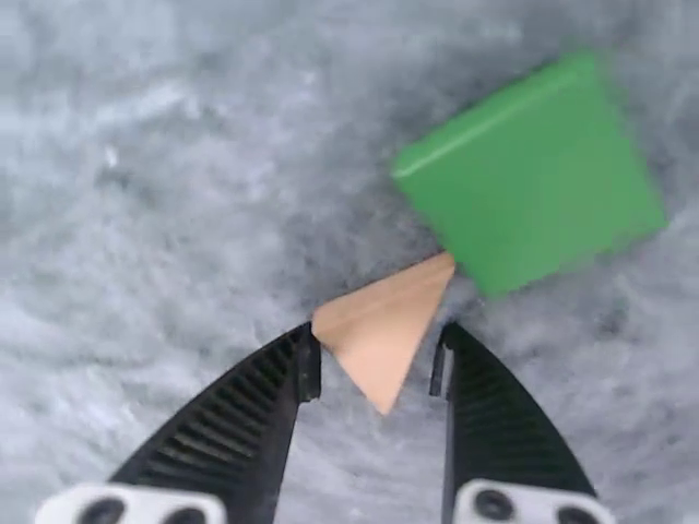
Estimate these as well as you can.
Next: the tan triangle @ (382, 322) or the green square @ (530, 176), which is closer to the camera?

green square

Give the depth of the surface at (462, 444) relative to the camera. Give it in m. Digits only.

0.088

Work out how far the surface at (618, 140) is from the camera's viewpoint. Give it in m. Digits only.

0.081

